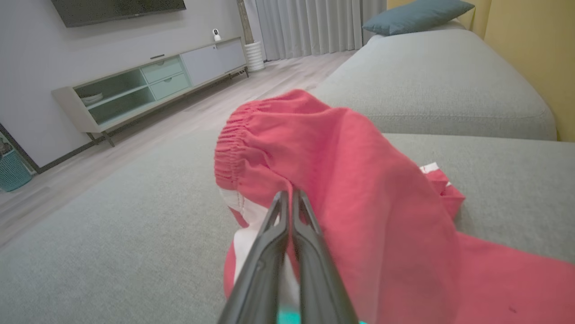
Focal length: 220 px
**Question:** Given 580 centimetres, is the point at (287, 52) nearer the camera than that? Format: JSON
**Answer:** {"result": true}

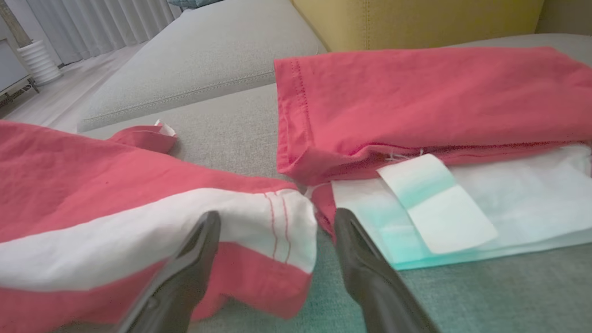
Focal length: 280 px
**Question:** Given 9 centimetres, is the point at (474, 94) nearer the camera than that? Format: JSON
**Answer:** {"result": false}

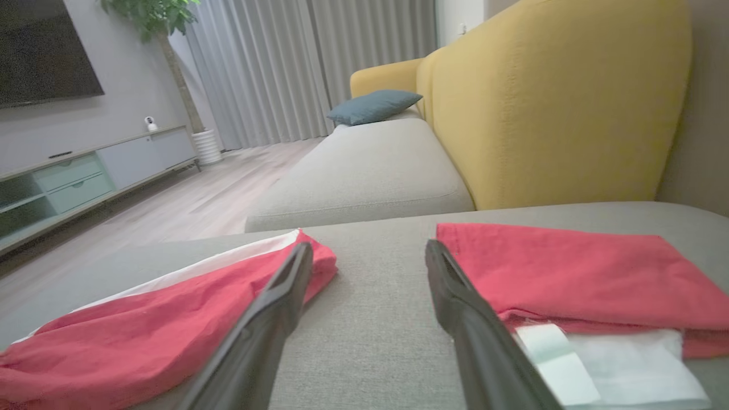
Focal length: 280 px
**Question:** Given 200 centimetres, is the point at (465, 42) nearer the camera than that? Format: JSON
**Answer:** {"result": true}

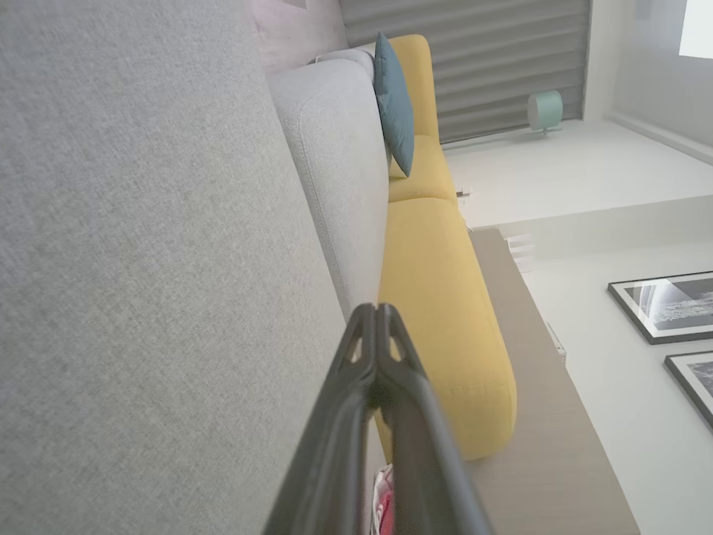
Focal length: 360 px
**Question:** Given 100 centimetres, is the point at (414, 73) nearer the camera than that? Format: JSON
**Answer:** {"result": false}

